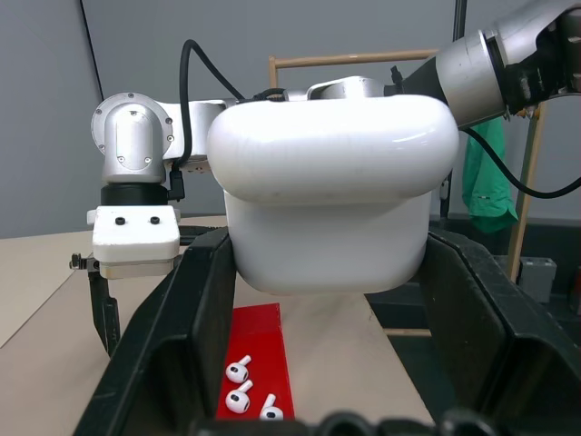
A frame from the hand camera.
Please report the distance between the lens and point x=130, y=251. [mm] Somewhere near 225 millimeters.
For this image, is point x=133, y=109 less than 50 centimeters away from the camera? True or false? true
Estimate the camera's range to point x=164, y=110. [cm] Somewhere near 29.3 centimeters.
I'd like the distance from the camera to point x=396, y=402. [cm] It's 25.8 centimeters away.
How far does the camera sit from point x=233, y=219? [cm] Close to 8.6 centimeters.
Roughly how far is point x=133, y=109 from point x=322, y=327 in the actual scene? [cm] I'd say 25.4 centimeters.
